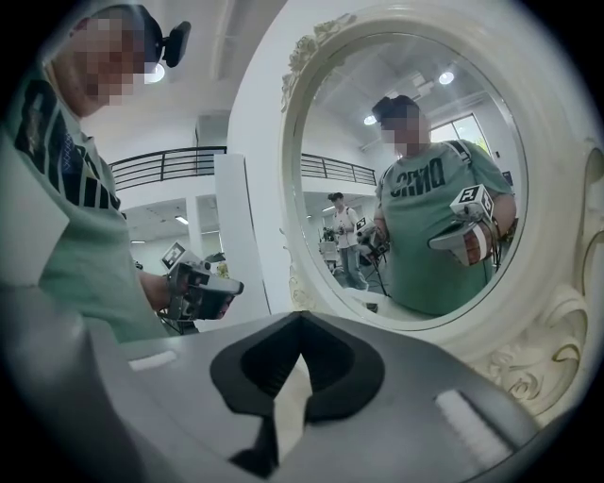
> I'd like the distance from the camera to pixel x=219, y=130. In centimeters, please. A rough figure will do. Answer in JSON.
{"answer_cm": 301}
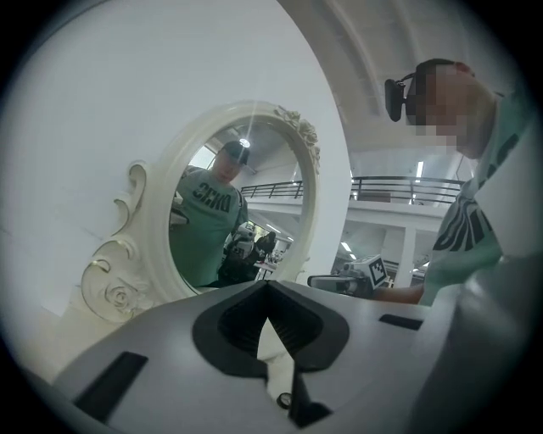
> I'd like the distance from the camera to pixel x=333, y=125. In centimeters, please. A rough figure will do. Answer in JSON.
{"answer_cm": 70}
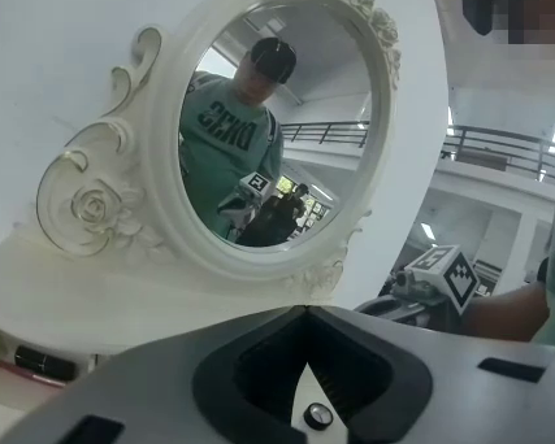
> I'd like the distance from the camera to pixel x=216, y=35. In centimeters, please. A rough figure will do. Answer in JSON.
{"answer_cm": 20}
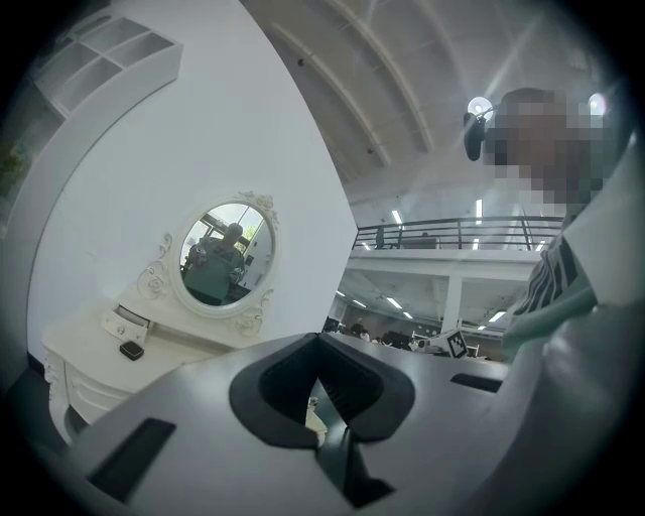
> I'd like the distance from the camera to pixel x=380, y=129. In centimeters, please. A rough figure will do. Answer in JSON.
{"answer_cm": 374}
